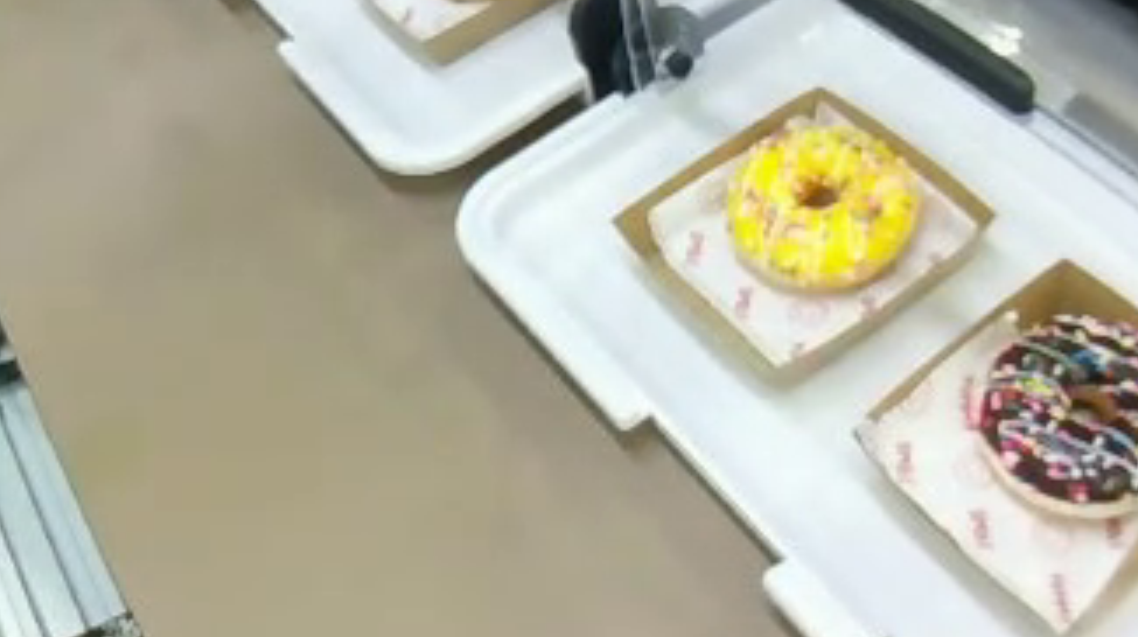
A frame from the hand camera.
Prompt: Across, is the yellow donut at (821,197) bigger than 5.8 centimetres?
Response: yes

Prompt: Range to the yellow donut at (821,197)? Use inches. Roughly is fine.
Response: I'd estimate 24 inches.

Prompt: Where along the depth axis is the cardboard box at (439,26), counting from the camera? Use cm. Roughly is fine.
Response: Approximately 80 centimetres.

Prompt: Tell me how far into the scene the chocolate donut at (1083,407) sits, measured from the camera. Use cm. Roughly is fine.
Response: 48 centimetres.

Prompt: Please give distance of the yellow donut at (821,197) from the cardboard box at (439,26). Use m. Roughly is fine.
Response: Close to 0.30 metres.

